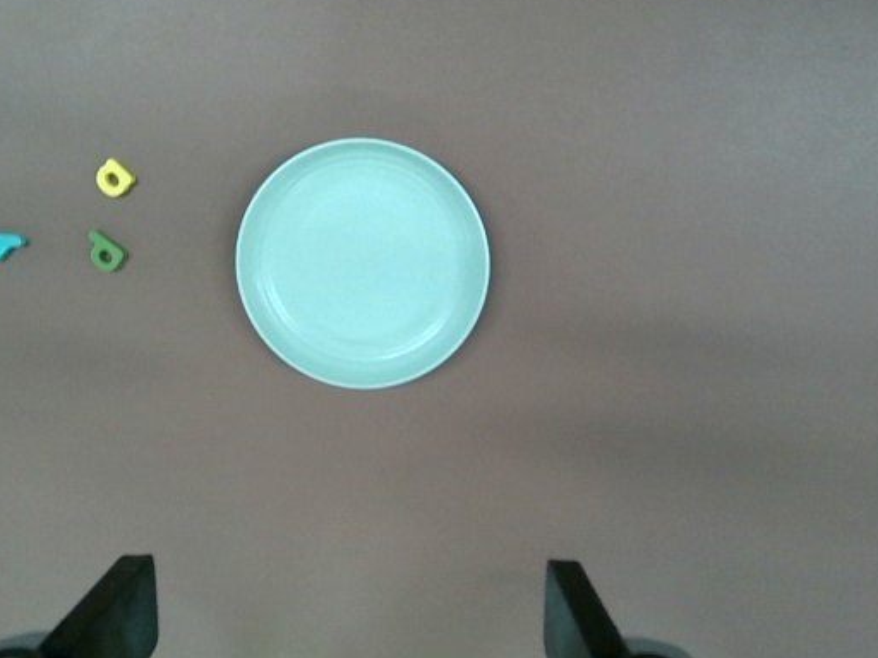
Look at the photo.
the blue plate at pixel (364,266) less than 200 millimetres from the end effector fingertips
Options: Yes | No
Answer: No
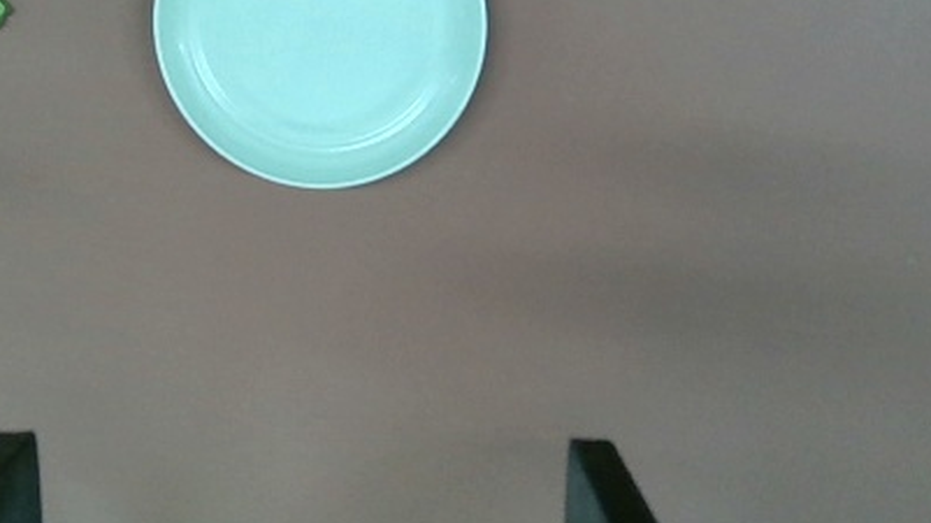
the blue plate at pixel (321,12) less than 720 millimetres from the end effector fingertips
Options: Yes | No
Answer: Yes
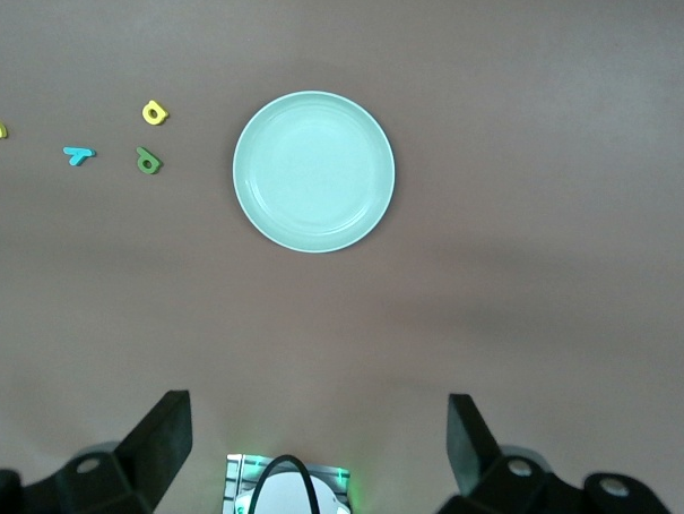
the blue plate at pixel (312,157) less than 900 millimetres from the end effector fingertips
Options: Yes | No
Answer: Yes
